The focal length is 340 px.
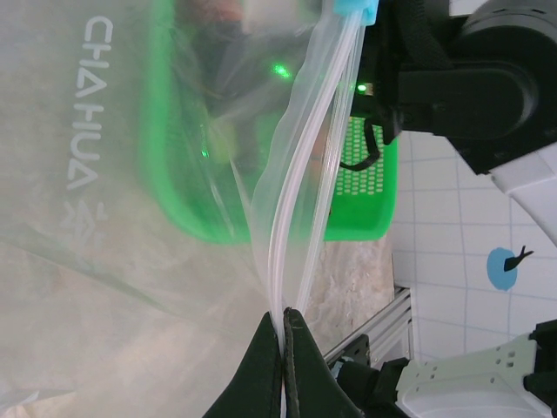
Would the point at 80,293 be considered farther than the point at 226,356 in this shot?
No

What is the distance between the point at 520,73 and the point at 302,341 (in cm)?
14.3

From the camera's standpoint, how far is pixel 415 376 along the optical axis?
0.41 m

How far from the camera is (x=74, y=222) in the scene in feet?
0.90

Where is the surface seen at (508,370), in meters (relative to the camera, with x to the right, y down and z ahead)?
(0.205, 0.141, 0.299)

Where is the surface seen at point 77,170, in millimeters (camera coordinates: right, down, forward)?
(-163, -33, 275)

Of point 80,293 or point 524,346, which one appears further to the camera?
point 524,346

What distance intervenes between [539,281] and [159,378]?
0.66 meters

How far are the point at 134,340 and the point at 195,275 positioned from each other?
8.2 cm

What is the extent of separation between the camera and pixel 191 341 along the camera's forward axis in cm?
35.3

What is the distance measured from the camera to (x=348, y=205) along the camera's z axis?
19.76 inches

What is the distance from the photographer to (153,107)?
23.0 cm

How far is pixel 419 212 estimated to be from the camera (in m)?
0.74

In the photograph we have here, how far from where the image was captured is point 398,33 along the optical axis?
0.17 meters

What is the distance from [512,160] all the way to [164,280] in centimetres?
29.5

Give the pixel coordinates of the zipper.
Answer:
[284, 208]

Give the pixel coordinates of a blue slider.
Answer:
(355, 7)

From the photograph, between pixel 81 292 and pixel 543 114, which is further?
pixel 81 292

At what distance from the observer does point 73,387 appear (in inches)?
10.70
